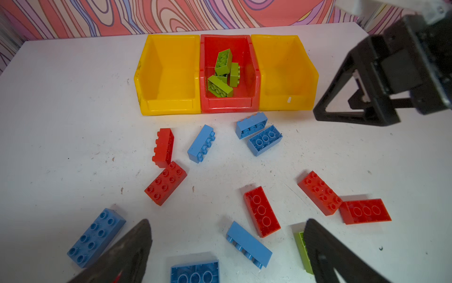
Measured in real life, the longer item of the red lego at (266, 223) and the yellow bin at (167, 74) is the yellow bin.
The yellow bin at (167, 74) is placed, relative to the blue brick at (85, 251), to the right in this shot.
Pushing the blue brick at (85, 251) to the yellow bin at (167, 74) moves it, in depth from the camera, farther
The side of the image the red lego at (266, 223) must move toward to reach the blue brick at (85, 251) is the left.
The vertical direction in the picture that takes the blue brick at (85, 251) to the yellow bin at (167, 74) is up.
